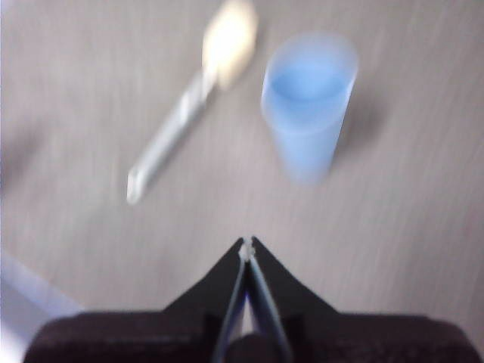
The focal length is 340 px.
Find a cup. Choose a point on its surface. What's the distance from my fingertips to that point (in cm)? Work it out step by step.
Where the fingertips would meet: at (247, 246), depth ≈ 13.4 cm
Cup: at (310, 77), depth ≈ 35.4 cm
Ahead = object depth − fingertip depth = 35.4 − 13.4 = 22.0 cm
Right of the fingertips ≈ 6.5 cm
Down from the fingertips ≈ -13.3 cm
Straight-line distance = √(ahead² + right² + down²) = √(22.0² + 6.5² + (-13.3)²) = 26.5 cm
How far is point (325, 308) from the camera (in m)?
0.08
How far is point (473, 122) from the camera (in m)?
0.40
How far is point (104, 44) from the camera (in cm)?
61.4
